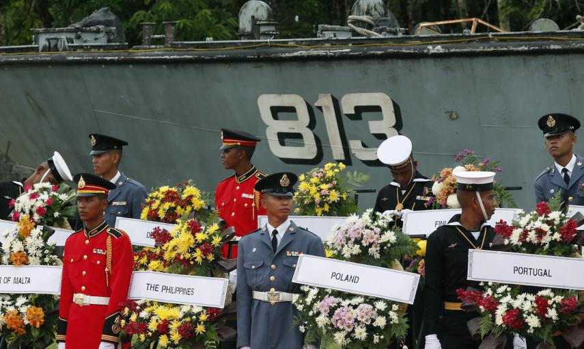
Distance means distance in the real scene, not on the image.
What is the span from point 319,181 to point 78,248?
3.01 meters

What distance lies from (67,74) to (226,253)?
13614 millimetres

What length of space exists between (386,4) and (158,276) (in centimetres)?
2425

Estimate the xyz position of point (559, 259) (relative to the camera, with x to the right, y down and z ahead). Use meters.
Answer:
(1.48, 0.47, 11.65)

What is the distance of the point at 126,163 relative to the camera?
27.6 m

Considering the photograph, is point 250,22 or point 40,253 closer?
point 40,253

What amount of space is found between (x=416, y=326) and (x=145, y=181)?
1303 cm

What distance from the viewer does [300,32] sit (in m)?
37.4

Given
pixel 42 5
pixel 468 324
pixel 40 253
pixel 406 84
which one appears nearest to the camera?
pixel 468 324

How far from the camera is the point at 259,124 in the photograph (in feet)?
81.1

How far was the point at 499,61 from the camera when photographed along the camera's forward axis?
21.5 metres

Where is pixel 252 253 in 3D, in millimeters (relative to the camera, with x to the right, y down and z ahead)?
(-241, 479, 12781)

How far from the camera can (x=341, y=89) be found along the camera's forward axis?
2333 cm

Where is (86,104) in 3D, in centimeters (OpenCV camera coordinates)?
(-269, -92, 2752)

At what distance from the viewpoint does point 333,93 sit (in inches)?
923

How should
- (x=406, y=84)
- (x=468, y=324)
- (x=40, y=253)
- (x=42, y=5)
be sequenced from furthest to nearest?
(x=42, y=5) > (x=406, y=84) > (x=40, y=253) > (x=468, y=324)

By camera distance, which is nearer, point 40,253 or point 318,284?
point 318,284

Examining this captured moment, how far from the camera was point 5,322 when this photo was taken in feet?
46.8

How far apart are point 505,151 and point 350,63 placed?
2.19 metres

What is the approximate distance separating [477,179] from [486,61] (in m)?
9.84

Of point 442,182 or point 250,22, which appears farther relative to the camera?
point 250,22

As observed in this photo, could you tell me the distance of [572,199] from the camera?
15820mm

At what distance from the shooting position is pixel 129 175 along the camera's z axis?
27.5 metres
